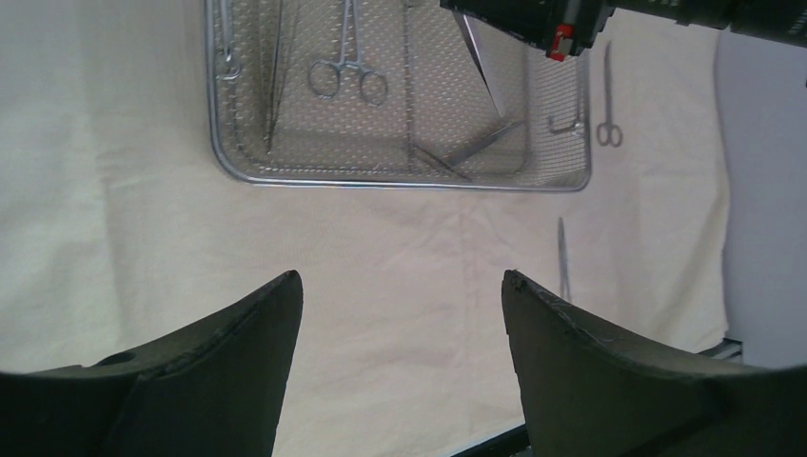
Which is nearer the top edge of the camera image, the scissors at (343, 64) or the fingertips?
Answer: The scissors at (343, 64).
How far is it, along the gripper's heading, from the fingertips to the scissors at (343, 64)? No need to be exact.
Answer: ~10 in.
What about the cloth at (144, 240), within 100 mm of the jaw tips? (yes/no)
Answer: No.
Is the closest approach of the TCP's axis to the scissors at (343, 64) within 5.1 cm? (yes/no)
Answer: No.
